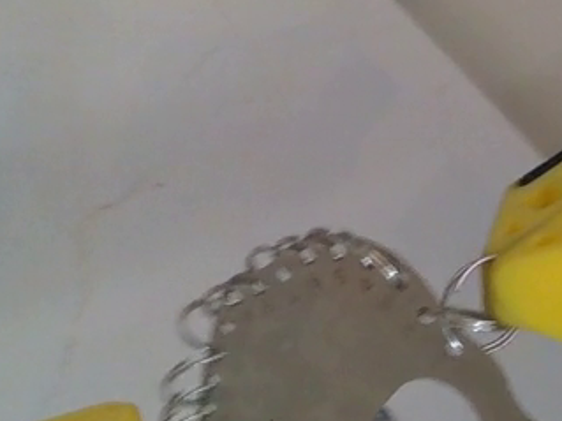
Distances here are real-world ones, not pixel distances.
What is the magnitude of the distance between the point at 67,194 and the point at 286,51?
0.266m

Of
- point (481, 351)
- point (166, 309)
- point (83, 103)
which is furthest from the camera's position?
point (83, 103)

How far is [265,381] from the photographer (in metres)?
0.179

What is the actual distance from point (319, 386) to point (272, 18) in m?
0.536

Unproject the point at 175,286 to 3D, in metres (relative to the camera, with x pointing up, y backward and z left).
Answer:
(-0.046, -0.436, 0.063)

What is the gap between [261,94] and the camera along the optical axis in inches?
22.88

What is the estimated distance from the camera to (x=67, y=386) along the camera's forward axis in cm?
37.5

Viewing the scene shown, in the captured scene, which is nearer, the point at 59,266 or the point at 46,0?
the point at 59,266

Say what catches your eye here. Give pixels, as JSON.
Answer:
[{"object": "keyring", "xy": [279, 374]}]

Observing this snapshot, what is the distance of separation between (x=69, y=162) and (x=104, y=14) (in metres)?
0.162

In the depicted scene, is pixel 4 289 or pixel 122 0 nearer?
pixel 4 289

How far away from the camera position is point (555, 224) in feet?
0.503

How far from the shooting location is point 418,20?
33.26 inches

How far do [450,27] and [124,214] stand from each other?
20.47 inches

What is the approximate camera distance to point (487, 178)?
0.635 meters

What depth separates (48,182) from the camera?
448mm

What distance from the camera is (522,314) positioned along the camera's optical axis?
5.93 inches

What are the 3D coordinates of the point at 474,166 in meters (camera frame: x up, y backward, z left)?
(0.042, -0.640, -0.184)
